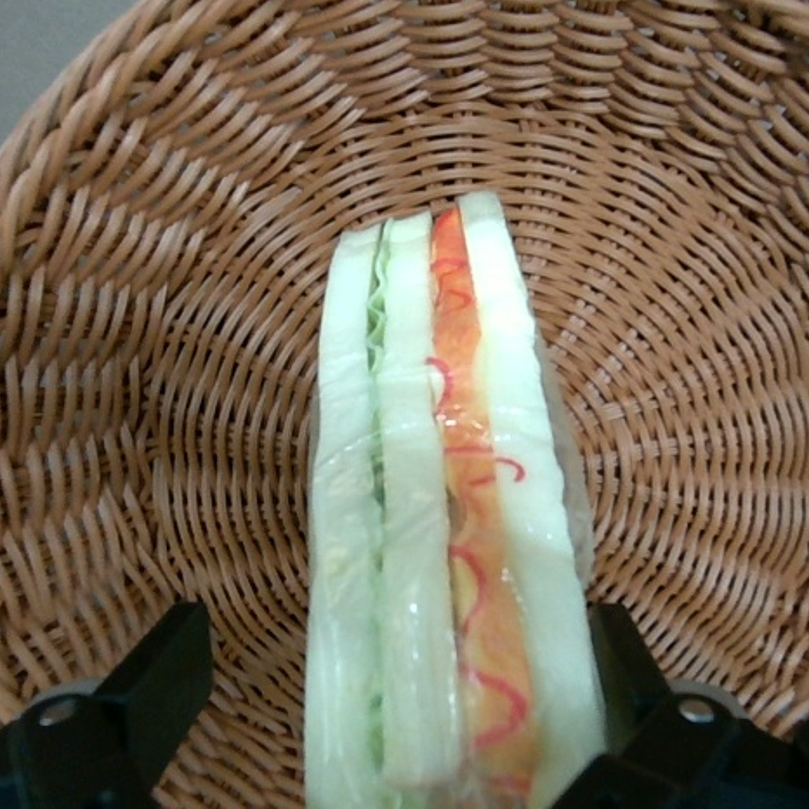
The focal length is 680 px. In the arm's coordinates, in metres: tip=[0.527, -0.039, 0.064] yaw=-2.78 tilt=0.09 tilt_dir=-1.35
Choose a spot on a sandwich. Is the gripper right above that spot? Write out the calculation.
Sandwich: pixel (452, 549)
Going straight down, the gripper lands at: (406, 616)
Offset right in the picture ≈ 0.011 m
Offset up in the picture ≈ 0.030 m
Picture right, in the arm's axes = (cos(yaw), sin(yaw)) = (cos(-2.78), sin(-2.78)) = (-0.935, -0.354)
Picture up, in the arm's axes = (-sin(yaw), cos(yaw)) = (0.354, -0.935)
Move = offset right × picture right + offset up × picture up = 0.011 × (-0.935, -0.354) + 0.030 × (0.354, -0.935) = (0.000, -0.032) m
Goal = tip + move = (0.527, -0.039) + (0.000, -0.032) = (0.527, -0.071) m
Length of the move = √(0.000² + (-0.032)²) = 0.032 m
Lined up (within 0.02 m)? 0.032 ≥ 0.02, so no
